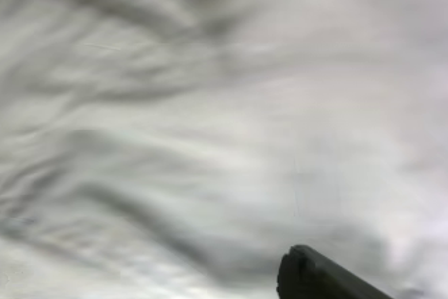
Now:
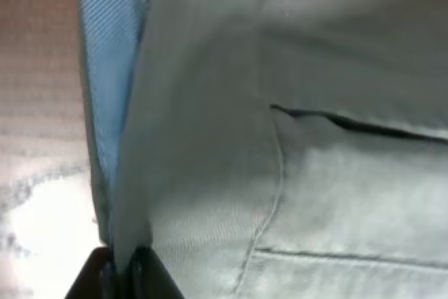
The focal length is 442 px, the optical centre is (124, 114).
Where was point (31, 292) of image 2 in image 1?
out of view
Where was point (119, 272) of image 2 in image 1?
on the gripper
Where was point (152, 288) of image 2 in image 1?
on the gripper
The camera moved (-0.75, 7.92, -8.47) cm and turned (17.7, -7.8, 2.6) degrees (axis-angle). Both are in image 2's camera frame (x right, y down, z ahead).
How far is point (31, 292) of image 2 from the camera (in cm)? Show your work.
Same point in image 1: out of view, so can't triangulate
Estimated depth ≈ 23.3 cm
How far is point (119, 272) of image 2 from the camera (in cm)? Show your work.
Same point in image 1: it moves with the camera, so can't triangulate
Estimated depth ≈ 9.1 cm
